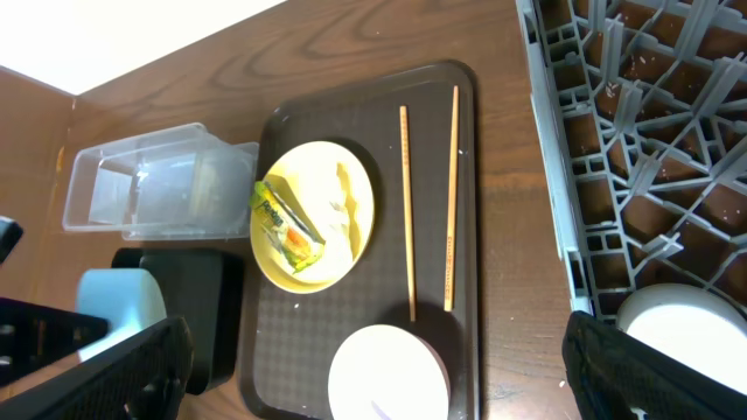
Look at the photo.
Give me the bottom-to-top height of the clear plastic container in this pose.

approx. 4.0 inches

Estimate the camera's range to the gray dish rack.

approx. 12.3 inches

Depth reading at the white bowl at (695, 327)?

approx. 8.1 inches

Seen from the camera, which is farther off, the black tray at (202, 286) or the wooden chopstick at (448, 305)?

the black tray

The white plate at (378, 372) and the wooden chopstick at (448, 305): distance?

approx. 3.8 inches

